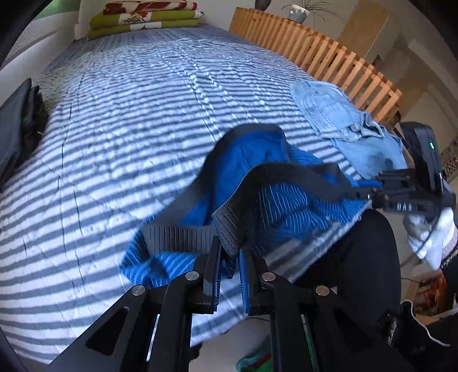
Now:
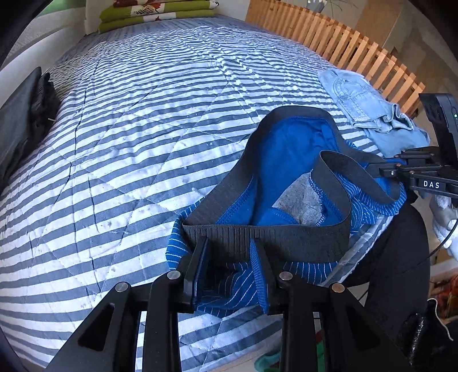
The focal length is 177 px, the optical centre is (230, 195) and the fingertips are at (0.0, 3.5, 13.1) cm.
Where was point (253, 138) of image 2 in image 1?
[211, 155]
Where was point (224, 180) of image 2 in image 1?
[183, 193]
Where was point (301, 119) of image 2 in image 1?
[260, 135]
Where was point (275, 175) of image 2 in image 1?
[228, 187]
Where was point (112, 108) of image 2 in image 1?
[94, 126]
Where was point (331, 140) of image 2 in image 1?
[286, 153]
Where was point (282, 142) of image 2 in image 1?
[238, 158]
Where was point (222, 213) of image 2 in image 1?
[179, 219]
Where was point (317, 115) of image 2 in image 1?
[274, 130]
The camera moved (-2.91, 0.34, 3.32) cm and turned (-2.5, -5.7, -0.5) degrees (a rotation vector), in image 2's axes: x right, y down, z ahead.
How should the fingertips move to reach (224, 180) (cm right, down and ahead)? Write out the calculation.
In image 1: (183, 193)
Lens distortion: too large to triangulate
Depth by eye: about 15.8 cm
Right of the camera = (x - centre x) * depth / focal length = (224 - 230) * 15.8 / 177 = -0.5 cm
Down from the camera = (y - centre y) * depth / focal length = (180 - 195) * 15.8 / 177 = -1.3 cm
From the fingertips = (right, down, depth) - fingertips = (-0.5, -1.3, 15.8) - (0.0, 3.5, 13.1) = (-0.5, -4.8, 2.7) cm
Between the fingers? no
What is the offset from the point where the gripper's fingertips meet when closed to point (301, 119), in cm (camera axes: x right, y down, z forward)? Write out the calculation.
In image 1: (260, 135)
Lens distortion: too large to triangulate
Depth by eye: about 21.5 cm
Right of the camera: about 10.0 cm
Down from the camera: about -10.5 cm
From the fingertips = (right, down, depth) - fingertips = (10.0, -10.5, 21.5) - (0.0, 3.5, 13.1) = (10.0, -14.0, 8.4) cm
Between the fingers? no
